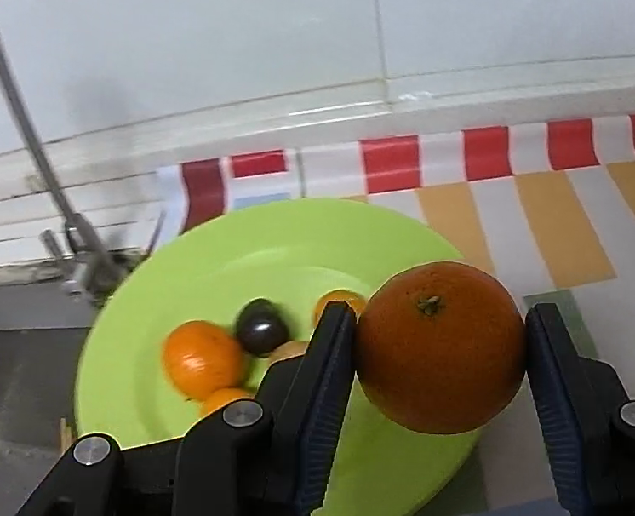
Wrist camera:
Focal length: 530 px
Of the two, the spot at pixel x=140, y=168 and the spot at pixel x=347, y=467, the one nearest the camera is the spot at pixel x=347, y=467.
Of the spot at pixel x=436, y=387 and the spot at pixel x=510, y=197, the shallower in depth is the spot at pixel x=436, y=387.
The spot at pixel x=295, y=456 is at a depth of 8 centimetres.
